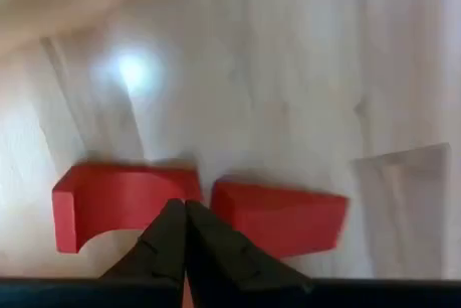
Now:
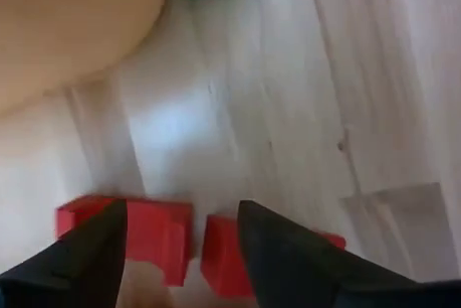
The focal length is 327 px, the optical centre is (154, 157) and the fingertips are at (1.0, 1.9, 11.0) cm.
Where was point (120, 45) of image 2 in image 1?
out of view
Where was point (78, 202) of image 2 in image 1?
[72, 176]
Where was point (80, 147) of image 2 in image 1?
[66, 108]
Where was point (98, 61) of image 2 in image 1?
[94, 6]
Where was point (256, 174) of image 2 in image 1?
[268, 135]
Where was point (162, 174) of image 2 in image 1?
[164, 137]
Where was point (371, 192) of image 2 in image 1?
[381, 154]
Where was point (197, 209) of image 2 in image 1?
[202, 173]
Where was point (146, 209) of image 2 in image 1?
[148, 180]
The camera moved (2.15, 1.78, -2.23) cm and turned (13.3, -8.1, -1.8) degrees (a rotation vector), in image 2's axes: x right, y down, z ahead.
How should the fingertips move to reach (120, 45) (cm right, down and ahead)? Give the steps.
Same point in image 1: out of view, so can't triangulate
Depth ≈ 15.1 cm
Right of the camera = (x − centre x) × depth / focal length = (120 − 154) × 15.1 / 327 = -1.6 cm
Down from the camera = (y − centre y) × depth / focal length = (45 − 157) × 15.1 / 327 = -5.2 cm
From the fingertips = (right, down, depth) − fingertips = (-1.6, -5.2, 15.1) − (1.0, 1.9, 11.0) = (-2.6, -7.1, 4.1) cm
Would closing now pinch that exact spot? no
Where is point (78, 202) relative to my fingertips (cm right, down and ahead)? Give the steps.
Same point in image 1: (72, 176)
Lens distortion: small
With the camera's turn undone = (72, 176) rotated by (-13.3, 8.1, 1.8) degrees = (116, 251)
Parallax in y = 251 − 202 = 49 px
Pixels from centre = 251 − 157 = 94 px
Depth = (focal length × move down − pixels from centre × move ahead) / parallax = (327 × 1.78 − 94 × (-2.23)) / 49 = (582.06 − (-209.62)) / 49 = 791.68 / 49 = 16.2 cm
Right of the camera = (x − centre x) × depth / focal length = (78 − 154) × 16.2 / 327 = -3.8 cm
Down from the camera = (y − centre y) × depth / focal length = (202 − 157) × 16.2 / 327 = 2.2 cm
From the fingertips = (right, down, depth) − fingertips = (-3.8, 2.2, 16.2) − (1.0, 1.9, 11.0) = (-4.8, 0.3, 5.2) cm
Would closing now pinch that exact spot? no
